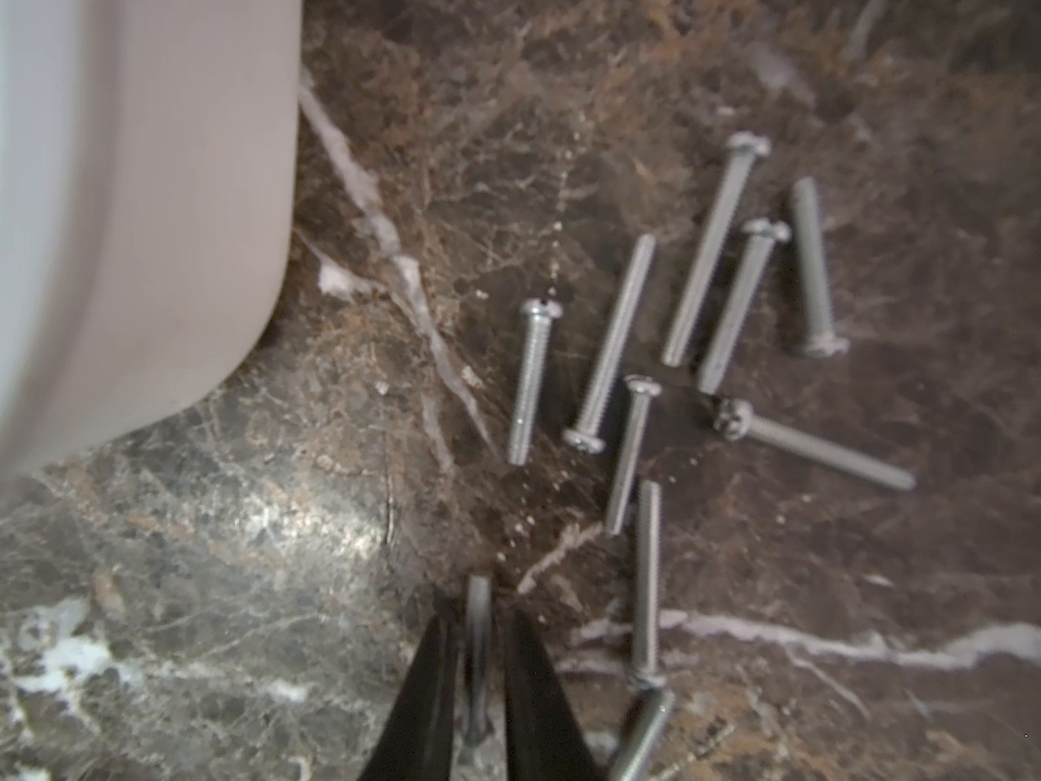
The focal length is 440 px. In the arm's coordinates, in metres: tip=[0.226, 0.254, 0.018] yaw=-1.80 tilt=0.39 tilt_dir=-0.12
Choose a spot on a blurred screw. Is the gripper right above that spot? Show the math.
Blurred screw: pixel (479, 649)
Going straight down, the gripper lands at: (476, 623)
Error right in the picture ≈ 0.001 m
Error up in the picture ≈ -0.007 m
Picture right, in the arm's axes = (cos(yaw), sin(yaw)) = (cos(-1.80), sin(-1.80)) = (-0.227, -0.974)
Picture up, in the arm's axes = (-sin(yaw), cos(yaw)) = (0.974, -0.227)
Move = error right × picture right + error up × picture up = 0.001 × (-0.227, -0.974) + (-0.007) × (0.974, -0.227) = (-0.007, 0.001) m
Target = tip + move = (0.226, 0.254) + (-0.007, 0.001) = (0.219, 0.255) m
Length of the move = √((-0.007)² + 0.001²) = 0.007 m
Lined up (within 0.02 m)? 0.007 < 0.02, so yes
